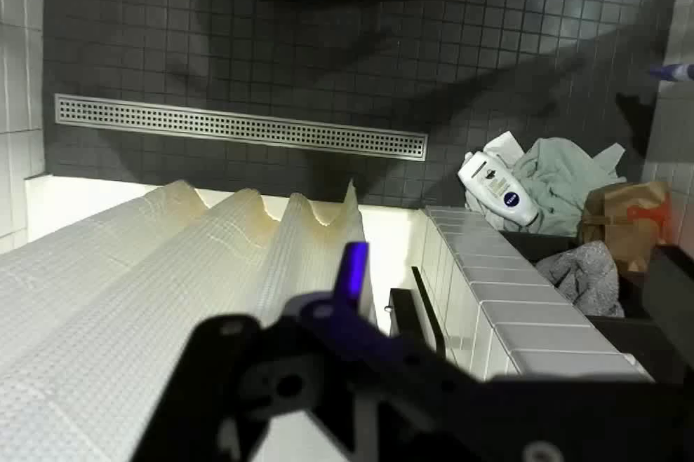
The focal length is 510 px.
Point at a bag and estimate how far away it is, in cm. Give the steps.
Position in the image: (627, 212)
Endpoints: (578, 228), (669, 225)
Size in the image = √((669 − 578)² + (228 − 225)²) = 91 px
True size ≈ 23.5 cm
Depth = focal length × true size / size in the image = 510 × 23.5 / 91 = 131.7 cm
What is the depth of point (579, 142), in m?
1.577
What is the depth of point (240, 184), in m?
1.579
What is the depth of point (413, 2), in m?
1.488
